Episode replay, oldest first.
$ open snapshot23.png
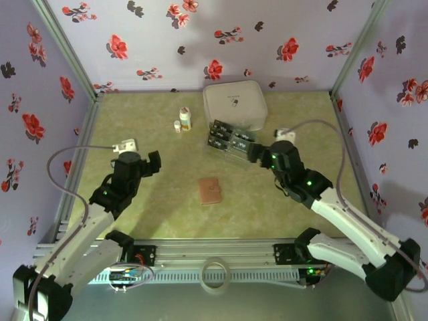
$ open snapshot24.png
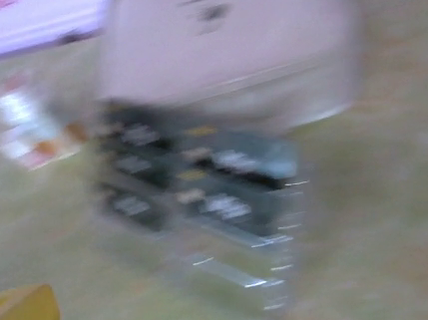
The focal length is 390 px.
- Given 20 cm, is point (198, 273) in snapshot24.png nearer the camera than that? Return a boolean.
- false
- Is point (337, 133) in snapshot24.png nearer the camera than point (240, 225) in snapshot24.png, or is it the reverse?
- point (240, 225) in snapshot24.png
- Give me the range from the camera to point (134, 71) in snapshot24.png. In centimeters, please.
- approx. 38.1 cm
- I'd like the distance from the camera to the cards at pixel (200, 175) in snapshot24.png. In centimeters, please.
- approx. 29.8 cm
